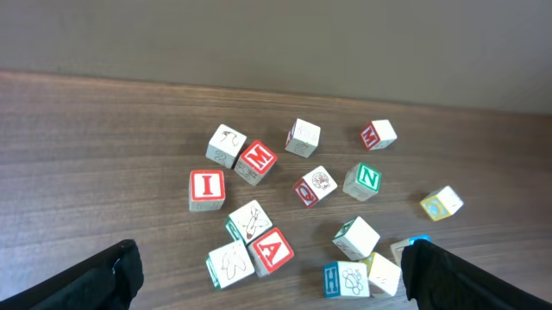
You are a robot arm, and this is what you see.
In camera coordinates, the baseball cube located at (355,240) has a depth of 28.0cm.
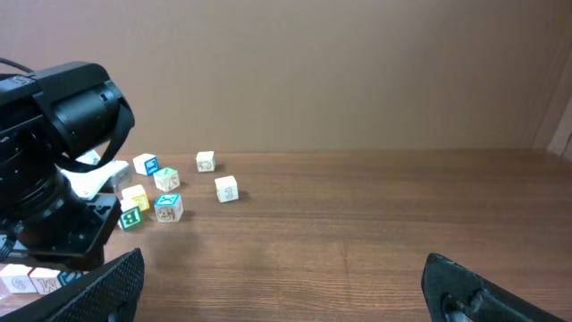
In camera coordinates, the baseball cube located at (170,202) has a depth of 41.2cm.
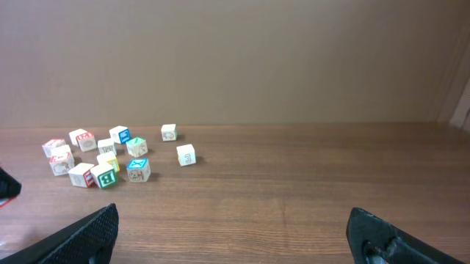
In camera coordinates, the baseball cube located at (139,166) has a depth of 41.2cm.
